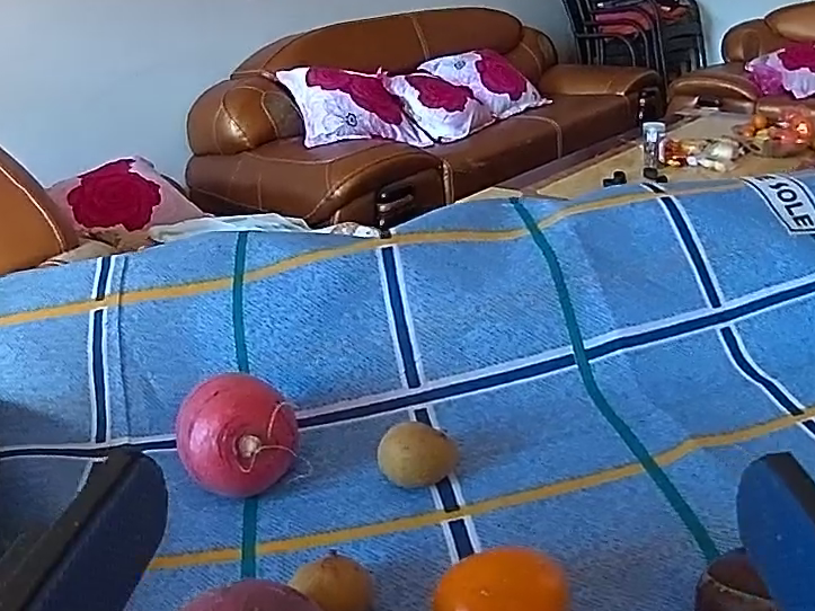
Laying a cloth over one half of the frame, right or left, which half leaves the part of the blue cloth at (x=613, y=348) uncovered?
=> left
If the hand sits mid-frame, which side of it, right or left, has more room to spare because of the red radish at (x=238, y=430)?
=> right
